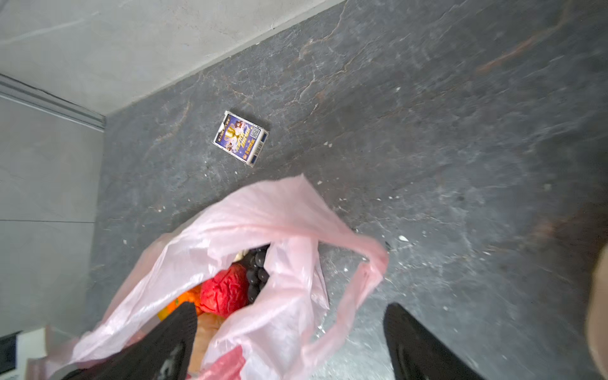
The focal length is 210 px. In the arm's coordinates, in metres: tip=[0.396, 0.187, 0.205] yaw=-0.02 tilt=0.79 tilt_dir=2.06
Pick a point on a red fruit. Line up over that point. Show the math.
Red fruit: at (224, 289)
Going straight down, the gripper lands at: (357, 263)
Error right in the image ≈ -0.157 m
Error up in the image ≈ -0.031 m
Image right, in the arm's axes = (cos(yaw), sin(yaw)) = (cos(-0.02), sin(-0.02)) = (1.000, -0.020)
Image up, in the arm's axes = (-sin(yaw), cos(yaw)) = (0.020, 1.000)
Move = error right × image right + error up × image up = -0.157 × (1.000, -0.020) + (-0.031) × (0.020, 1.000) = (-0.158, -0.028) m
Goal = tip + move = (0.396, 0.187) + (-0.158, -0.028) = (0.238, 0.159) m
Distance to move = √((-0.158)² + (-0.028)²) = 0.160 m
Already lined up (within 0.02 m)? 0.160 ≥ 0.02, so no
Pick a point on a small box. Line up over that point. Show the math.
Small box: at (241, 136)
Going straight down, the gripper lands at: (357, 263)
Error right in the image ≈ -0.169 m
Error up in the image ≈ 0.184 m
Image right, in the arm's axes = (cos(yaw), sin(yaw)) = (cos(-0.02), sin(-0.02)) = (1.000, -0.020)
Image up, in the arm's axes = (-sin(yaw), cos(yaw)) = (0.020, 1.000)
Move = error right × image right + error up × image up = -0.169 × (1.000, -0.020) + 0.184 × (0.020, 1.000) = (-0.165, 0.187) m
Goal = tip + move = (0.396, 0.187) + (-0.165, 0.187) = (0.231, 0.374) m
Distance to move = √((-0.165)² + 0.187²) = 0.249 m
Already lined up (within 0.02 m)? 0.249 ≥ 0.02, so no
